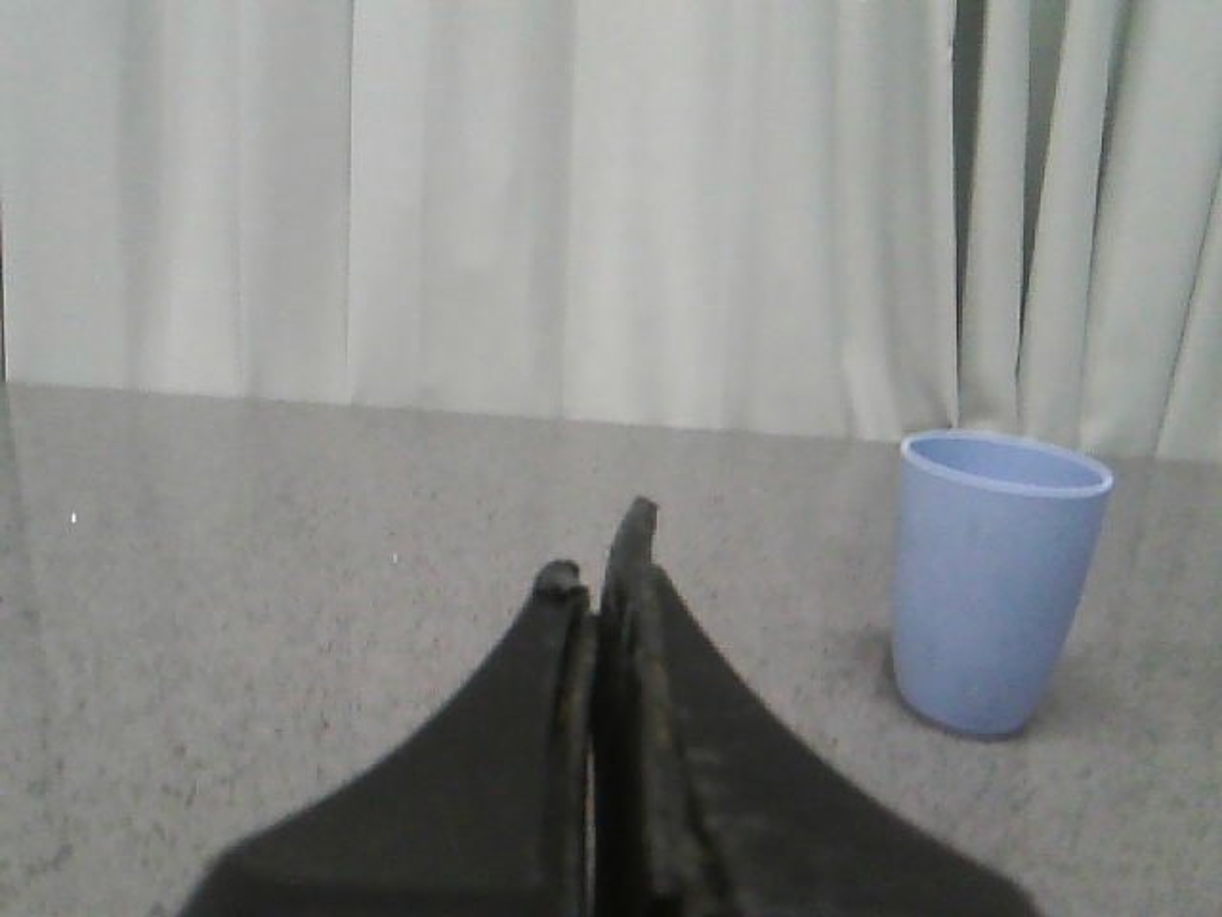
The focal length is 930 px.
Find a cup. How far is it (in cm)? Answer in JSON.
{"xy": [991, 579], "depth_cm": 35.3}
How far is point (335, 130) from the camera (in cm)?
73.9
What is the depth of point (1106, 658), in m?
0.451
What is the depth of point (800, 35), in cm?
72.9
